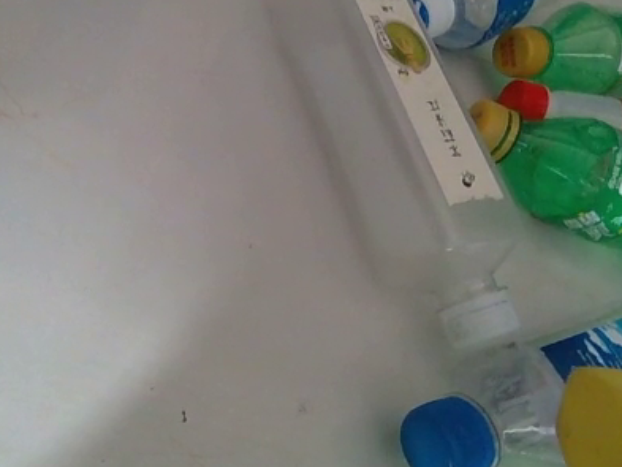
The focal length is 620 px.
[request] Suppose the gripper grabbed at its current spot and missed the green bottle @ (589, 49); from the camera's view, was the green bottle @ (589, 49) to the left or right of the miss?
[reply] right
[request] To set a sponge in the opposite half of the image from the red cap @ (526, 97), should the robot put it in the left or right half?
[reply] left
